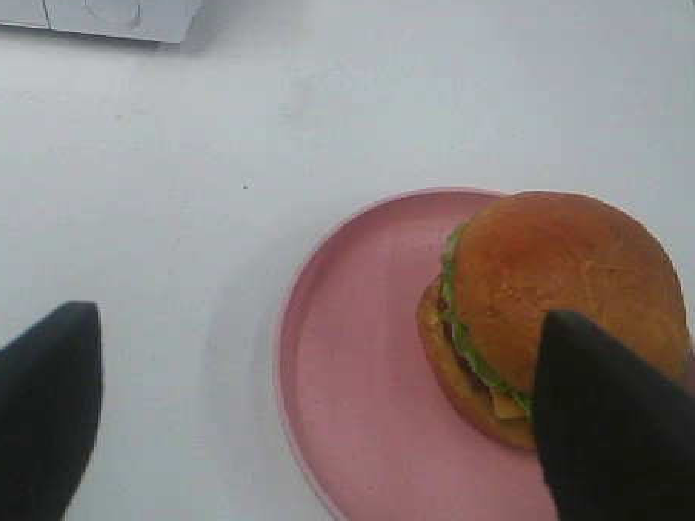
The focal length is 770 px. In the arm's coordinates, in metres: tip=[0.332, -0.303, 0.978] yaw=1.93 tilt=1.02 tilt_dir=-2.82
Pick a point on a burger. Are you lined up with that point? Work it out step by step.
Burger: at (557, 283)
Going straight down, the gripper lands: below the image
Error right in the image: about 0.106 m
Error up in the image: about 0.101 m
Image right, in the arm's axes = (cos(yaw), sin(yaw)) = (cos(1.93), sin(1.93)) = (-0.352, 0.936)
Image up, in the arm's axes = (-sin(yaw), cos(yaw)) = (-0.936, -0.352)
Move = error right * image right + error up * image up = 0.106 * (-0.352, 0.936) + 0.101 * (-0.936, -0.352) = (-0.132, 0.064) m
Goal = tip + move = (0.332, -0.303) + (-0.132, 0.064) = (0.200, -0.239) m
Distance to move = sqrt((-0.132)^2 + 0.064^2) = 0.147 m
Lined up (within 0.02 m)? 0.147 >= 0.02, so no
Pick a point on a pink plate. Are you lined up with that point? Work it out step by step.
Pink plate: at (359, 391)
Going straight down, the gripper lands: below the image
Error right in the image: about 0.034 m
Error up in the image: about 0.089 m
Image right, in the arm's axes = (cos(yaw), sin(yaw)) = (cos(1.93), sin(1.93)) = (-0.352, 0.936)
Image up, in the arm's axes = (-sin(yaw), cos(yaw)) = (-0.936, -0.352)
Move = error right * image right + error up * image up = 0.034 * (-0.352, 0.936) + 0.089 * (-0.936, -0.352) = (-0.095, 0.000) m
Goal = tip + move = (0.332, -0.303) + (-0.095, 0.000) = (0.237, -0.303) m
Distance to move = sqrt((-0.095)^2 + 0.000^2) = 0.095 m
Lined up (within 0.02 m)? 0.095 >= 0.02, so no
